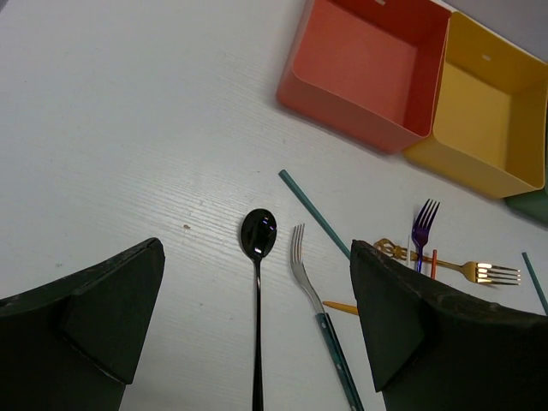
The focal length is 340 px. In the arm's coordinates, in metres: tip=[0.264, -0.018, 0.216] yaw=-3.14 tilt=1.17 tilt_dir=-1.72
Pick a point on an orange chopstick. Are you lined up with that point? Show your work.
Orange chopstick: at (343, 307)
Spot straight below the gripper: (196, 275)
Error right in the image ≈ 0.164 m
Error up in the image ≈ -0.032 m
Image right, in the arm's axes = (cos(yaw), sin(yaw)) = (cos(-3.14), sin(-3.14)) = (-1.000, -0.002)
Image up, in the arm's axes = (-sin(yaw), cos(yaw)) = (0.002, -1.000)
Move = error right × image right + error up × image up = 0.164 × (-1.000, -0.002) + (-0.032) × (0.002, -1.000) = (-0.164, 0.032) m
New position = tip + move = (0.264, -0.018) + (-0.164, 0.032) = (0.100, 0.014) m
Distance to move = √((-0.164)² + 0.032²) = 0.167 m
Lined up (within 0.02 m)? 0.167 ≥ 0.02, so no
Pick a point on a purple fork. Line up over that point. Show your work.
Purple fork: at (425, 218)
Spot straight below the gripper: (196, 275)
Error right in the image ≈ 0.287 m
Error up in the image ≈ 0.079 m
Image right, in the arm's axes = (cos(yaw), sin(yaw)) = (cos(-3.14), sin(-3.14)) = (-1.000, -0.002)
Image up, in the arm's axes = (-sin(yaw), cos(yaw)) = (0.002, -1.000)
Move = error right × image right + error up × image up = 0.287 × (-1.000, -0.002) + 0.079 × (0.002, -1.000) = (-0.287, -0.080) m
New position = tip + move = (0.264, -0.018) + (-0.287, -0.080) = (-0.023, -0.098) m
Distance to move = √((-0.287)² + (-0.080)²) = 0.298 m
Lined up to begin with (within 0.02 m)? 0.298 ≥ 0.02, so no
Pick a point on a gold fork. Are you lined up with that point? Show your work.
Gold fork: at (480, 273)
Spot straight below the gripper: (196, 275)
Error right in the image ≈ 0.368 m
Error up in the image ≈ 0.009 m
Image right, in the arm's axes = (cos(yaw), sin(yaw)) = (cos(-3.14), sin(-3.14)) = (-1.000, -0.002)
Image up, in the arm's axes = (-sin(yaw), cos(yaw)) = (0.002, -1.000)
Move = error right × image right + error up × image up = 0.368 × (-1.000, -0.002) + 0.009 × (0.002, -1.000) = (-0.368, -0.010) m
New position = tip + move = (0.264, -0.018) + (-0.368, -0.010) = (-0.104, -0.028) m
Distance to move = √((-0.368)² + (-0.010)²) = 0.368 m
Lined up (within 0.02 m)? 0.368 ≥ 0.02, so no
